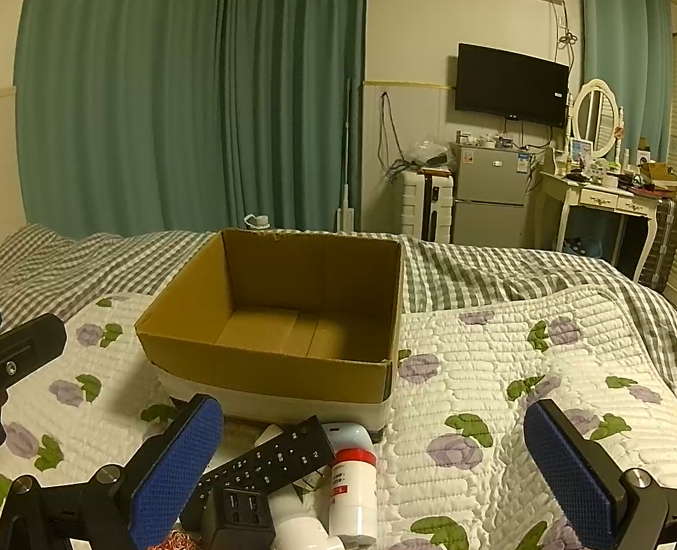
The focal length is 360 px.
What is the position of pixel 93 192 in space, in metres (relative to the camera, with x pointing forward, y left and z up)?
(1.117, 0.937, 0.320)

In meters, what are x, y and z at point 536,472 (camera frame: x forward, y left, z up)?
(0.205, -0.142, -0.144)

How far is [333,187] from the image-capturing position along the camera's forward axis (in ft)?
7.45

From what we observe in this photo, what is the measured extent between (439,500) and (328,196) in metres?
2.18

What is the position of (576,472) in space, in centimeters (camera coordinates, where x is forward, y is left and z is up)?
(6.2, -5.5, -4.7)

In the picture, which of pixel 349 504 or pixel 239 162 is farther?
pixel 239 162

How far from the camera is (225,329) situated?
0.43 meters

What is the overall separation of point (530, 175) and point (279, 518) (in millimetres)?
2207

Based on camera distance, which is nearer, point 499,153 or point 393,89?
point 499,153

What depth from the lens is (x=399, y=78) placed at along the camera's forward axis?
1.92m

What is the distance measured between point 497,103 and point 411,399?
2.06m

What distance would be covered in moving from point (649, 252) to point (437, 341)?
2161mm

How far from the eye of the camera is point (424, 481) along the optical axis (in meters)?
0.25

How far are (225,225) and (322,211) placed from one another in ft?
2.15

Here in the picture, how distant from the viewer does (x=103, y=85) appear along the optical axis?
1031 mm

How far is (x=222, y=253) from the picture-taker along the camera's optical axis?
0.41 m

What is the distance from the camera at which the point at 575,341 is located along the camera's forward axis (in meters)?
0.36

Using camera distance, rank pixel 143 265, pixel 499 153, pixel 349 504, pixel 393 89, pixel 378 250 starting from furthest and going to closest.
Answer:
pixel 393 89
pixel 499 153
pixel 143 265
pixel 378 250
pixel 349 504

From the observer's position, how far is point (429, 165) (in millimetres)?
1738

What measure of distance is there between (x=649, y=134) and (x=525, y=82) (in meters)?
1.02

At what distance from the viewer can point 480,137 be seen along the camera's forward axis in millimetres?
1776

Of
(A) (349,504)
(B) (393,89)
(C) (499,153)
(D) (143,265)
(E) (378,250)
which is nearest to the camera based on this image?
(A) (349,504)

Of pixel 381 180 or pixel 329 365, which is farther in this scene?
pixel 381 180
